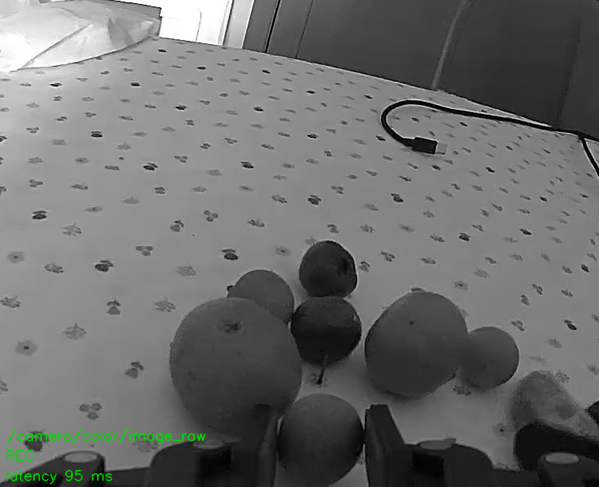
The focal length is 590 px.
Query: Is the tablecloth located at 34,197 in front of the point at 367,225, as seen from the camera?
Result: Yes
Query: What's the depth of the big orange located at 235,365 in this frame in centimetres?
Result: Roughly 16.4 centimeters.
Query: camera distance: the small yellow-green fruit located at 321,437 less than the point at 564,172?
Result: Yes
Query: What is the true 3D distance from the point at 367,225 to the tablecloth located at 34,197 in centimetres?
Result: The distance is about 16.9 centimeters.
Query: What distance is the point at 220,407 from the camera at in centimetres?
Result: Estimated at 16.5 centimeters.
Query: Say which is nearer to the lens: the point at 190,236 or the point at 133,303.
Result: It looks like the point at 133,303 is nearer.
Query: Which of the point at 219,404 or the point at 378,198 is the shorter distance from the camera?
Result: The point at 219,404 is closer to the camera.
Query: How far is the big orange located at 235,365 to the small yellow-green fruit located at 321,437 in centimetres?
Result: Estimated: 4.0 centimeters.
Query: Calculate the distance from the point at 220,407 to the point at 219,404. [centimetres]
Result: Roughly 0.1 centimeters.
